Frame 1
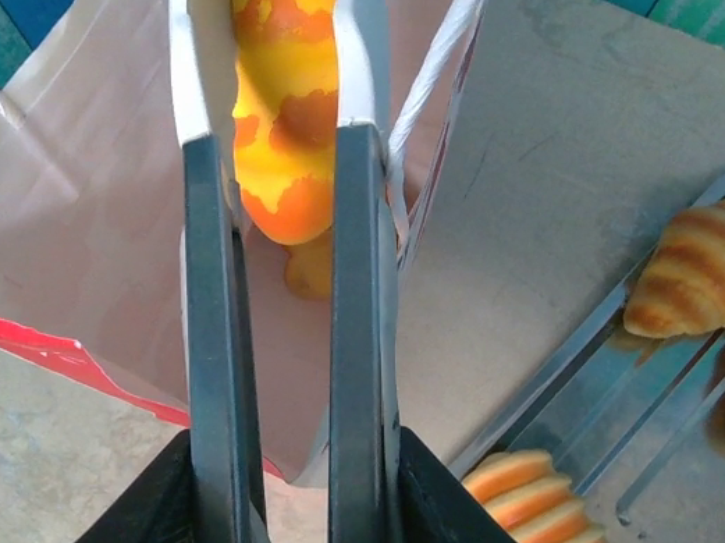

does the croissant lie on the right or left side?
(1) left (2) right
(2)
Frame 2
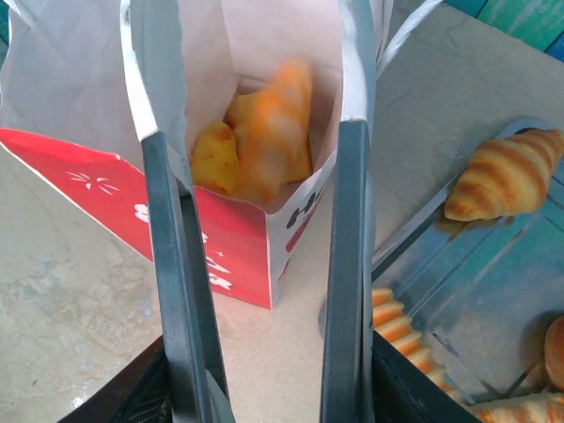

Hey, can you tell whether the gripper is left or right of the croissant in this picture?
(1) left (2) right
(1)
